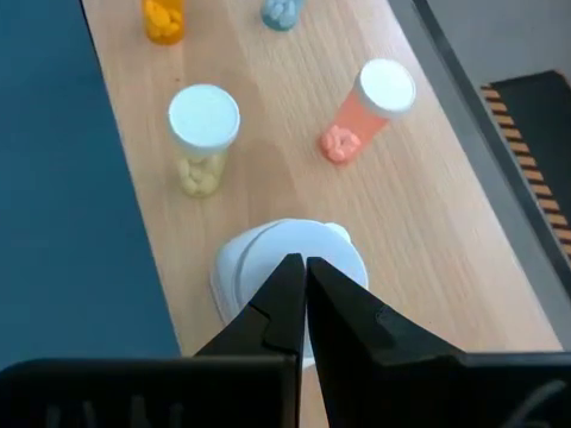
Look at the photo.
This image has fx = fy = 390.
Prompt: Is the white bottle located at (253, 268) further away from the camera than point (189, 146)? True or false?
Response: False

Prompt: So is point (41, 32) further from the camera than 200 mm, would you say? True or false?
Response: True

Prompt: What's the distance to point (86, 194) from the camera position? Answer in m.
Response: ~0.323 m

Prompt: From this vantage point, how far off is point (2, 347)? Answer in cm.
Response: ~27.7 cm

